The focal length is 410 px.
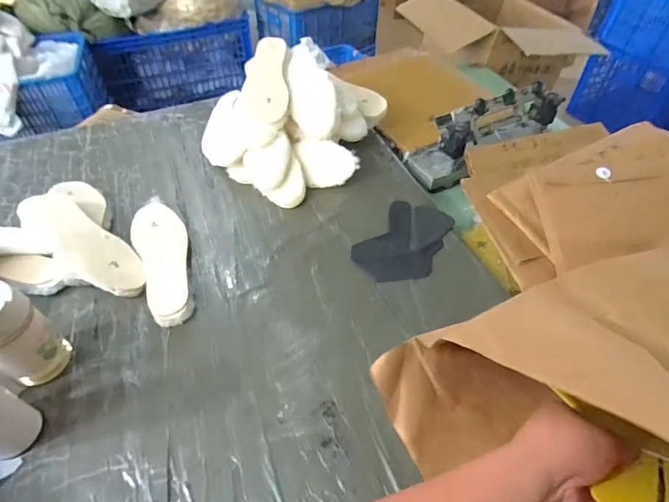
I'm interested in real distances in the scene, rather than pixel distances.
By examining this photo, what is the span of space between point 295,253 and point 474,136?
1.459ft

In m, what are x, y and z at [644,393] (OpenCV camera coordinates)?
(0.240, 0.111, 0.319)

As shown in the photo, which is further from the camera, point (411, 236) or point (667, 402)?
point (411, 236)

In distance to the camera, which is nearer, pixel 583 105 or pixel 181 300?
pixel 181 300

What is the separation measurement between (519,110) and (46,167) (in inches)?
40.13

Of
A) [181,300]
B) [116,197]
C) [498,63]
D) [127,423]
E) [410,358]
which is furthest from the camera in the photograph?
[498,63]

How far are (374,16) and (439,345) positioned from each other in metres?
2.157

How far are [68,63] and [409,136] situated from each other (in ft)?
4.369

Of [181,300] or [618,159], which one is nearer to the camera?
[181,300]

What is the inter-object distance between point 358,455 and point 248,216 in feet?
1.503

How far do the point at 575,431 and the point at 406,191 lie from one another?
55.8 cm

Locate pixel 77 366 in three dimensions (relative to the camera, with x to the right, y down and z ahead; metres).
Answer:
(-0.379, 0.170, 0.605)

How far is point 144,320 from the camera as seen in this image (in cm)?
64.5

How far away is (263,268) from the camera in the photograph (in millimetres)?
703

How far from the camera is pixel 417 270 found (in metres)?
0.686

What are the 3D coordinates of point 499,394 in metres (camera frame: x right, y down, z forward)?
(0.176, 0.153, 0.438)

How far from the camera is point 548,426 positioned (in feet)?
1.018

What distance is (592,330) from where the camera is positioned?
1.438ft

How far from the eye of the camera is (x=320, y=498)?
48.3 centimetres

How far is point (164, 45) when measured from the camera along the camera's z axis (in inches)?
74.65

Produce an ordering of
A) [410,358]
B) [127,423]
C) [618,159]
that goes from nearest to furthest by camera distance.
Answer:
[410,358], [127,423], [618,159]

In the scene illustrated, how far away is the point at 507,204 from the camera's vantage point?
2.399 feet

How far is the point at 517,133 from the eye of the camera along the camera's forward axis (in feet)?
3.151
